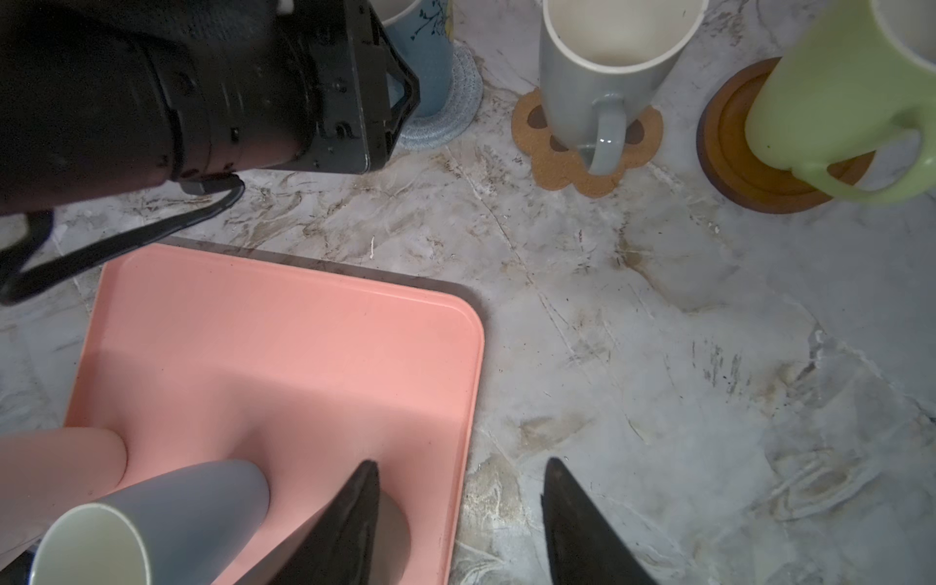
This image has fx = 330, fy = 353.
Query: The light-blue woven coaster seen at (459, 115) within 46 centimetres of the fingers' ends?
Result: Yes.
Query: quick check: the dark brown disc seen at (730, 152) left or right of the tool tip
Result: Going by the photo, right.
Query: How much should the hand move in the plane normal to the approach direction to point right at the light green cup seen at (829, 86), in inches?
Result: Go 7.7 inches right and 3.9 inches up.
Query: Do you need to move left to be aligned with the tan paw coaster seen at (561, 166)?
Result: No.
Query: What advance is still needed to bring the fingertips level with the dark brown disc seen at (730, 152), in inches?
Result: Roughly 7.8 inches.
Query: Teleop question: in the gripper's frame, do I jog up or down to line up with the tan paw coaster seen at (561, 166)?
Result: It's up.
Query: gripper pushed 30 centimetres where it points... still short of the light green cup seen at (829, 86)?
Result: No.
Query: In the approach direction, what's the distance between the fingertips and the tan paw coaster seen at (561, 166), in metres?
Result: Around 0.218 metres forward.
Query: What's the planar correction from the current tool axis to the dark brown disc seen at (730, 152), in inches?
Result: Shift 8.0 inches right and 2.5 inches up.
